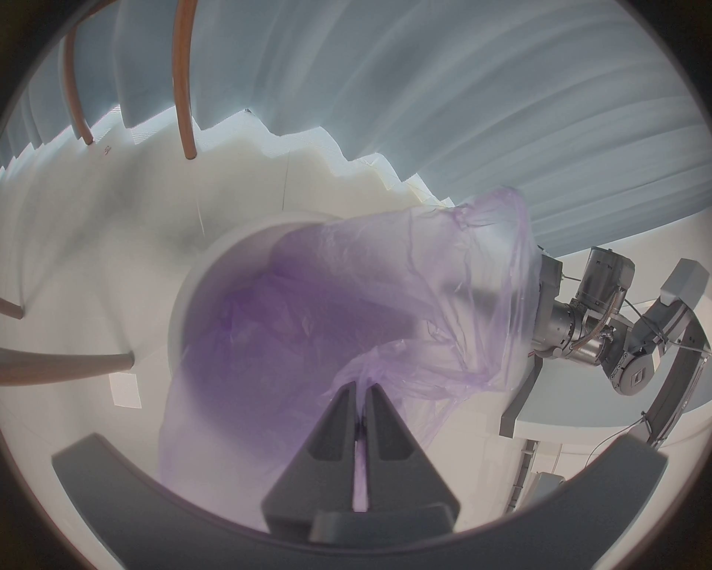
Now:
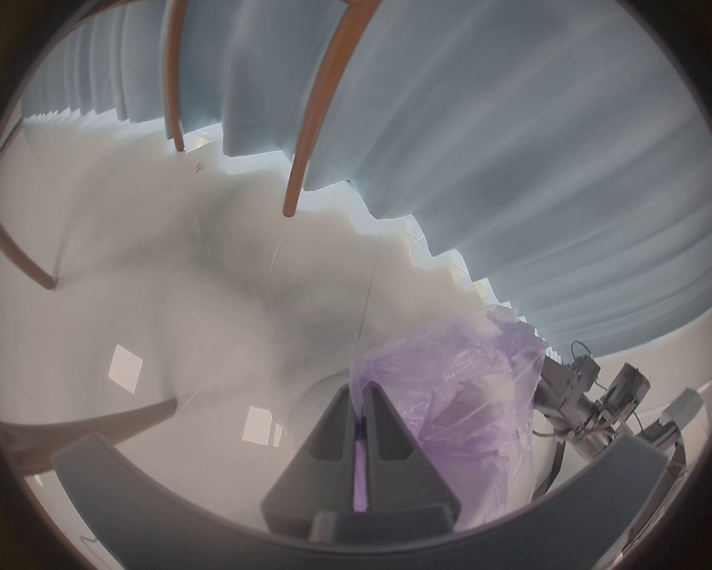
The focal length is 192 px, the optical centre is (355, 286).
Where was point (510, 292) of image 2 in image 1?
[447, 188]
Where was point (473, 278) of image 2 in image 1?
[402, 178]
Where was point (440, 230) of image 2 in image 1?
[349, 133]
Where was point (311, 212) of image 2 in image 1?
[214, 148]
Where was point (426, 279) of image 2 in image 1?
[348, 185]
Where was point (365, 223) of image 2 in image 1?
[271, 144]
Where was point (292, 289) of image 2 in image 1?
[207, 220]
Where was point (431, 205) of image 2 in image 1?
[334, 111]
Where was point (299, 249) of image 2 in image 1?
[208, 184]
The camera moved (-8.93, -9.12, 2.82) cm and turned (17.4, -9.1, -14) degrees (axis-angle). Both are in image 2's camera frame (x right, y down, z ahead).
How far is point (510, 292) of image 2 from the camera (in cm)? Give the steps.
In image 1: (447, 188)
Lens distortion: too large to triangulate
Depth ~ 61.3 cm
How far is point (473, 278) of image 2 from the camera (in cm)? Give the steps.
In image 1: (402, 178)
Lens distortion: too large to triangulate
Depth ~ 59.4 cm
